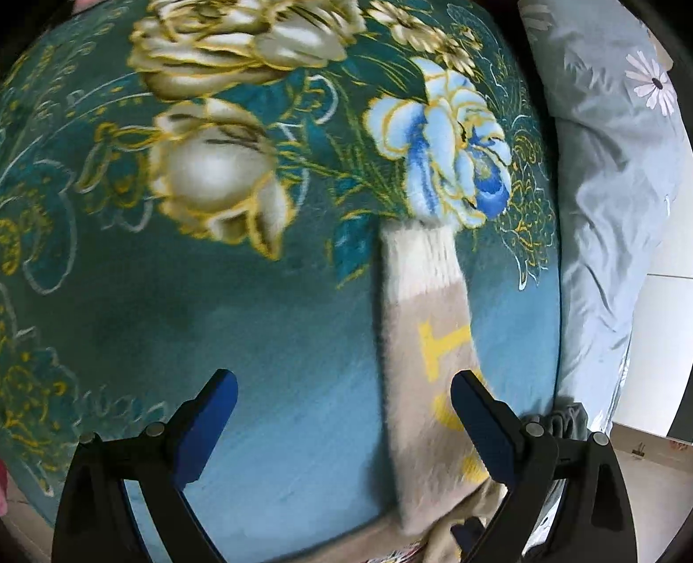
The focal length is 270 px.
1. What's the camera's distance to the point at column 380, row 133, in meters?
0.197 m
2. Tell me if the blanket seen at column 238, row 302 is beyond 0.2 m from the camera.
No
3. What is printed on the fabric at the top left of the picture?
Large flowers
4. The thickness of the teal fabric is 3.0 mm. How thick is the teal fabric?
3.0 mm
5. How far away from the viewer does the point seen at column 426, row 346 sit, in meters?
0.205 m
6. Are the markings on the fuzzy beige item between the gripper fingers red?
No, they are yellow.
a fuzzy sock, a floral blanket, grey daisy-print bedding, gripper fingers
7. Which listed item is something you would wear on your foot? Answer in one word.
Sock
